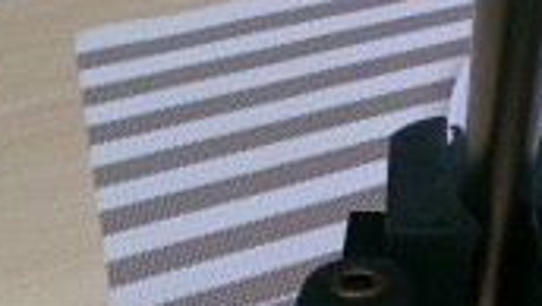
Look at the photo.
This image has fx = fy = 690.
depth of the mat at (225, 159) Answer: 28.6 centimeters
Which lies at a shorter distance from the camera: the table knife at (521, 52) or the spot at pixel (212, 105)? Answer: the table knife at (521, 52)
How far does the camera sit from the spot at pixel (174, 137)? Answer: 29.7 centimeters
Distance from the mat at (225, 159) to the spot at pixel (534, 74)? Answer: 22.3 centimeters
